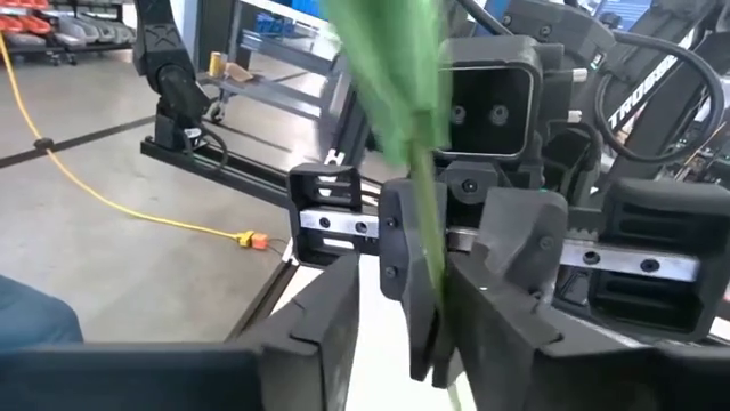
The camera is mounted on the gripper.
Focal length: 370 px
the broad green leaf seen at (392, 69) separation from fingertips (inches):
2
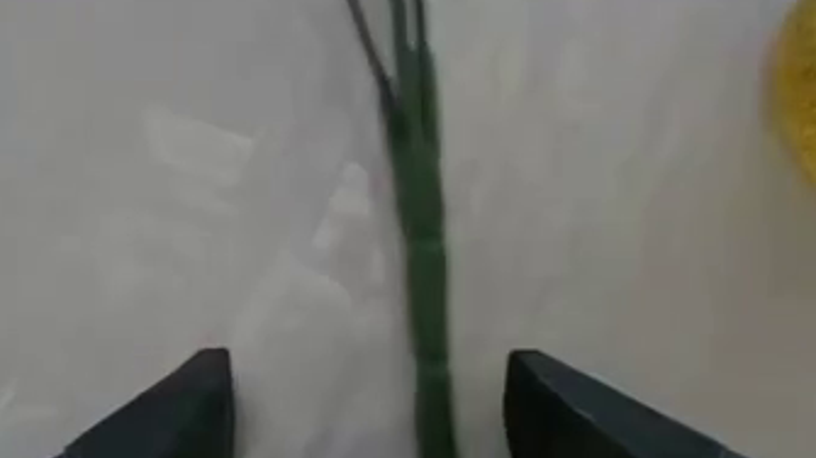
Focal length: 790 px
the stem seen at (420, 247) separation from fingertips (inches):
1
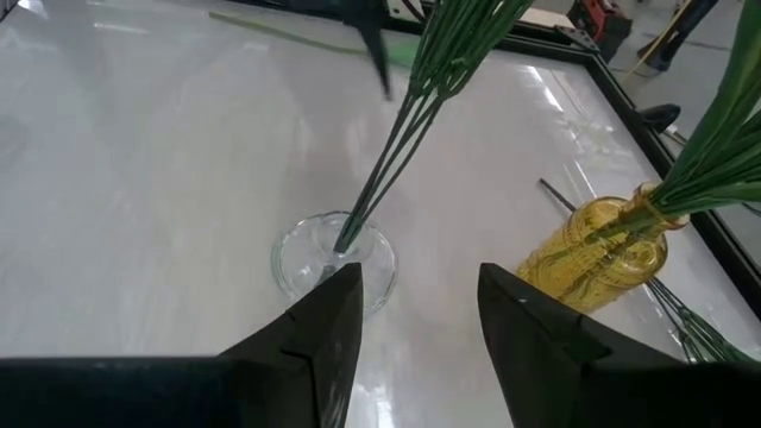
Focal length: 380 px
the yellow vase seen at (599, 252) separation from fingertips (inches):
8
